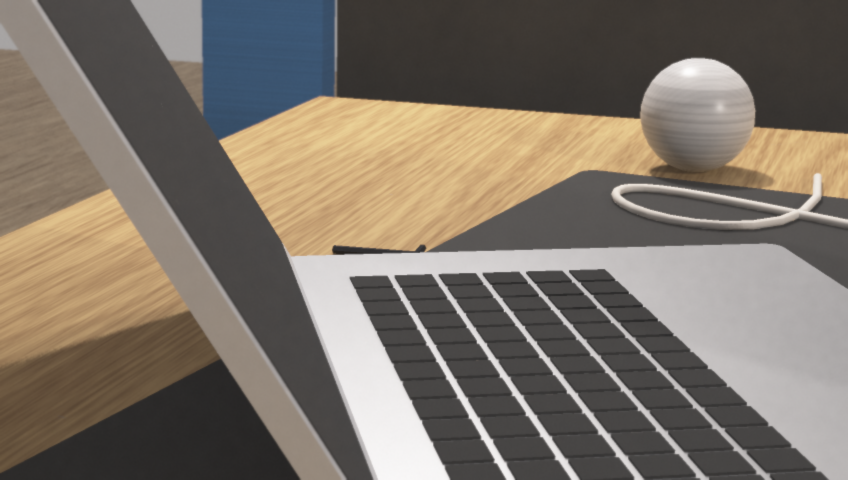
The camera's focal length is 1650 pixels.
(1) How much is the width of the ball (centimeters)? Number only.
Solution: 6.5
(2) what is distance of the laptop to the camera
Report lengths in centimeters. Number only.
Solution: 63.0
